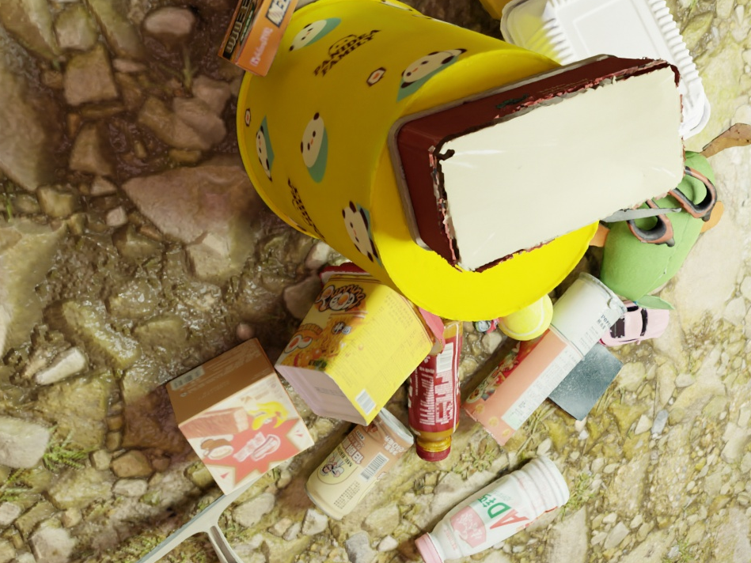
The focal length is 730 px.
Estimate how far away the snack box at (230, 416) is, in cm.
68.1
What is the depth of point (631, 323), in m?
0.897
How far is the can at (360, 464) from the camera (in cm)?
78.0
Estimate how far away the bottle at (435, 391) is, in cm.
79.1
